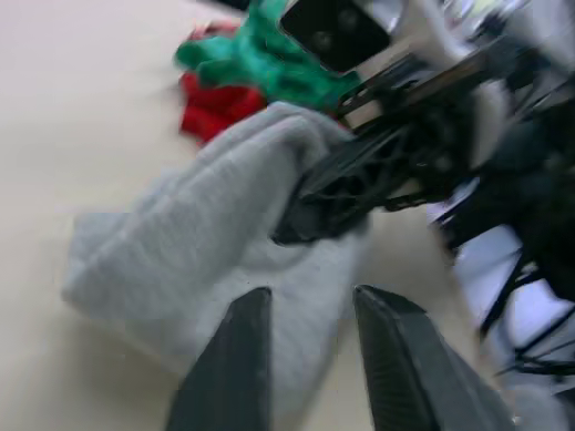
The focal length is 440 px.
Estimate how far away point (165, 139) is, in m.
0.283
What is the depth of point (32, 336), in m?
0.154
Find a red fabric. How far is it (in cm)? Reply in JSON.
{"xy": [214, 110], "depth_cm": 30.3}
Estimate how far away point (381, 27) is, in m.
0.180
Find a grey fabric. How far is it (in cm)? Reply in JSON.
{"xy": [157, 272], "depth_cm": 11.8}
